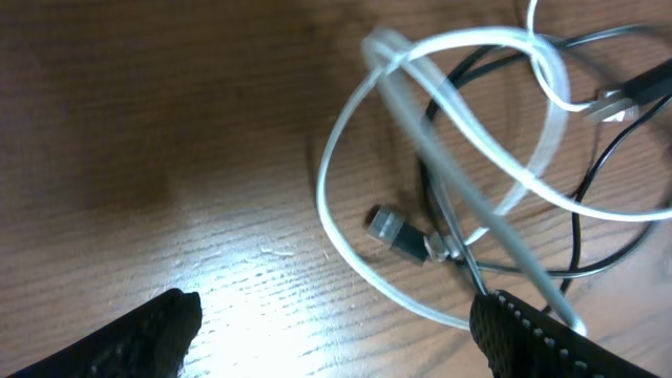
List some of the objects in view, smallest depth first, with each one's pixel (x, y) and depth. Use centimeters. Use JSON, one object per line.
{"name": "white cable", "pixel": [444, 92], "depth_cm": 16.2}
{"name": "black cable connector", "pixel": [385, 225], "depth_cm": 16.3}
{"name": "white cable", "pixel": [563, 104], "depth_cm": 19.1}
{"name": "white cable", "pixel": [553, 128], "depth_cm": 19.1}
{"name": "black cable connector", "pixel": [654, 84], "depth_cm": 20.9}

